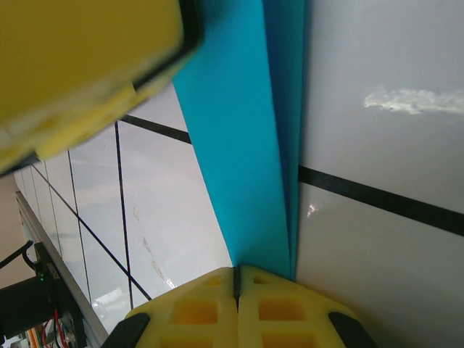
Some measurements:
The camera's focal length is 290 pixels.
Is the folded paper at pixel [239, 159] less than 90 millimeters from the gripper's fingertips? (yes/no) Yes
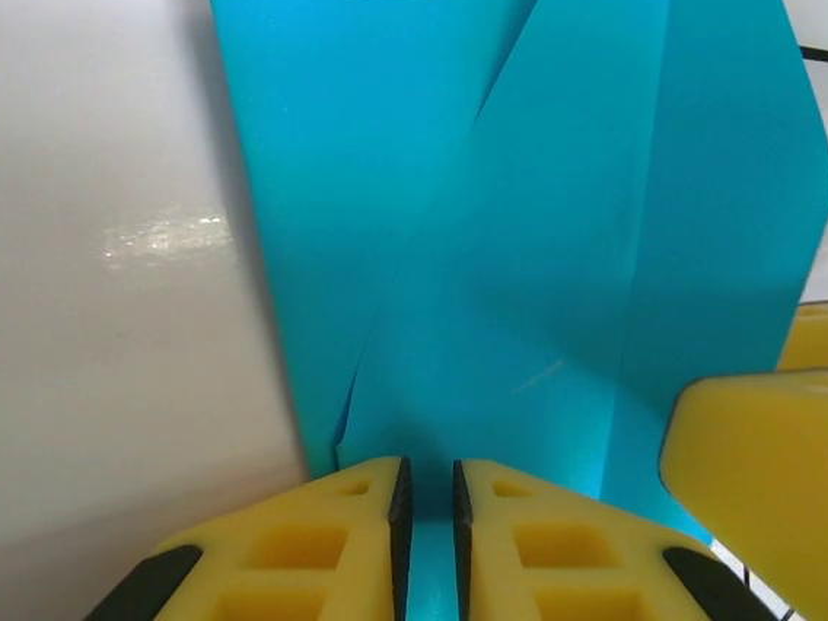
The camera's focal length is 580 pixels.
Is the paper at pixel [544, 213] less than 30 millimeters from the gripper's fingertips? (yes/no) No
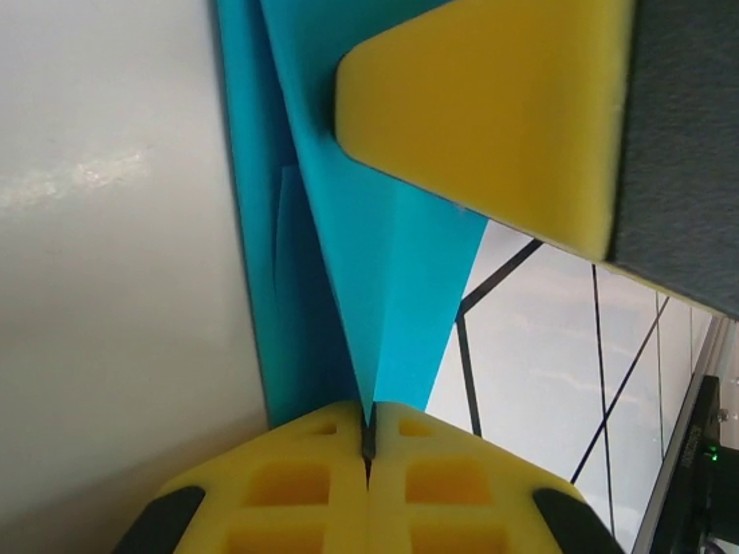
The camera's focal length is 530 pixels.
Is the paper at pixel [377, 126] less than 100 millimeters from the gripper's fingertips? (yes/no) Yes
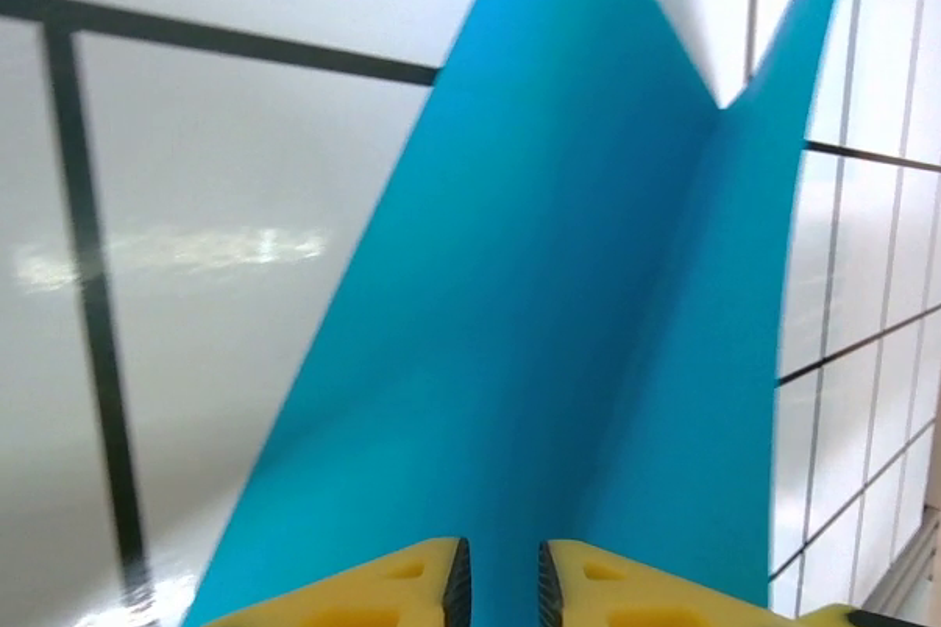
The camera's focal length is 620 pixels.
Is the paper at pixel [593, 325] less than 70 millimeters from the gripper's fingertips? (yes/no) No
